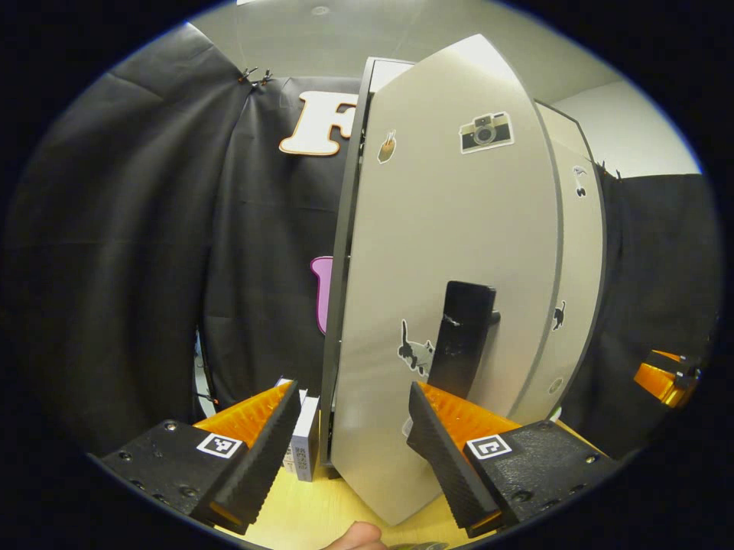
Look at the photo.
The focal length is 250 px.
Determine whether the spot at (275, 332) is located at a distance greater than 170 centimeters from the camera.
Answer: no
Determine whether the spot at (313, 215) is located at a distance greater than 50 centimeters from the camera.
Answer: yes
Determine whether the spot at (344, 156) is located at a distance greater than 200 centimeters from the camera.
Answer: no
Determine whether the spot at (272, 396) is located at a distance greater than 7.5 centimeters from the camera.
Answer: yes
